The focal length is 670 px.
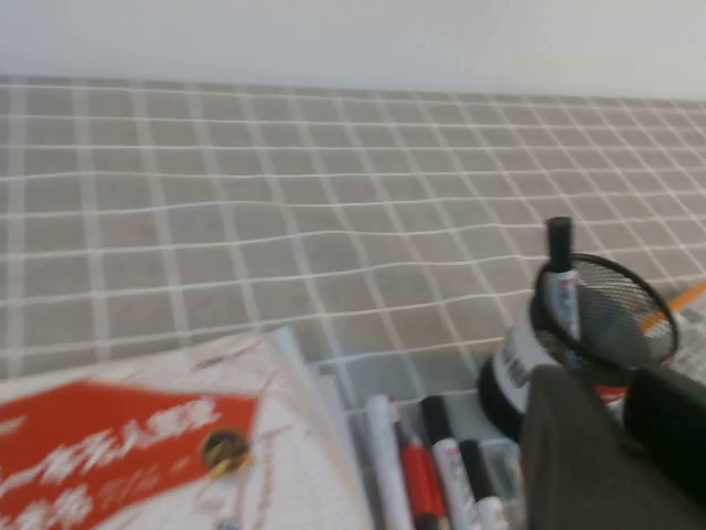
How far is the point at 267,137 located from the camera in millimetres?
630

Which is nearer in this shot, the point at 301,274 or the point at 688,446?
the point at 688,446

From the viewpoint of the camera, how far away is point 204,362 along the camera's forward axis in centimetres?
39.1

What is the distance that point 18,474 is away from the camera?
0.323 meters

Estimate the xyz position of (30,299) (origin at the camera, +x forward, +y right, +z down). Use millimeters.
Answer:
(439, -206, 17)

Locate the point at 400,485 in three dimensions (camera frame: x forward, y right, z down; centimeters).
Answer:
(38.1, 3.1, 12.0)

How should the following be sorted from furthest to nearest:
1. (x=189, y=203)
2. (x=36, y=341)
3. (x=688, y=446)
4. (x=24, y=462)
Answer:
(x=189, y=203) → (x=36, y=341) → (x=24, y=462) → (x=688, y=446)

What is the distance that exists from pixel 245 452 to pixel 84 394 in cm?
9.2

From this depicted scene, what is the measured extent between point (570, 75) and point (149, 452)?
68.0cm

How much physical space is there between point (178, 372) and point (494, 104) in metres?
0.534

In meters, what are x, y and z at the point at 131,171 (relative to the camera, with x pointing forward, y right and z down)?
(0.552, -0.176, -0.084)

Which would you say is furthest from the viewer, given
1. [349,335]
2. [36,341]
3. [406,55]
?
[406,55]

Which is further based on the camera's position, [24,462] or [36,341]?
[36,341]

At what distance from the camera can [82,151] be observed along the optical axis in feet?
1.823

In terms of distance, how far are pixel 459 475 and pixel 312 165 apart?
0.327 meters

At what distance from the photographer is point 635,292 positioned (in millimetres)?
406

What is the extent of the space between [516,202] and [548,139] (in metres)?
0.141

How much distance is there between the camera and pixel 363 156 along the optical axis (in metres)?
0.643

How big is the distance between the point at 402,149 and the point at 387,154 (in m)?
0.019

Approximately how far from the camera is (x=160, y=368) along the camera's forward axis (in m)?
0.382

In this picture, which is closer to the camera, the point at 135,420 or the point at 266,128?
the point at 135,420

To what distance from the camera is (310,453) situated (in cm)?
36.6

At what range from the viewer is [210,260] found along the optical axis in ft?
1.639
